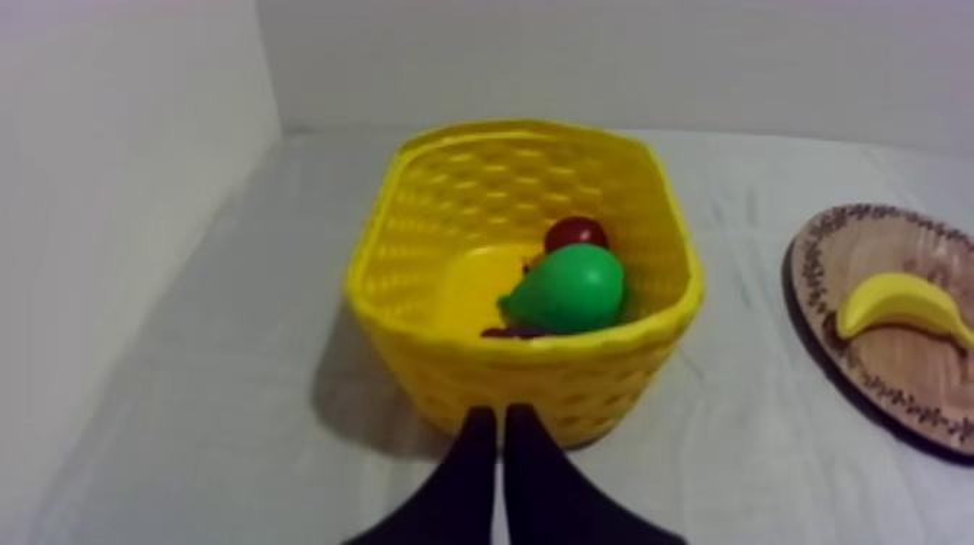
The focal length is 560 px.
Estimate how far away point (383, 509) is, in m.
0.283
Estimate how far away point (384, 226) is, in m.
0.328
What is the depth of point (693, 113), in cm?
62.7
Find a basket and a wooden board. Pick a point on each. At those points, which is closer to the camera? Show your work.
Basket: at (492, 179), depth ≈ 42.1 cm
Wooden board: at (900, 371), depth ≈ 31.9 cm
Comparison: 31.9 < 42.1
Closer: wooden board
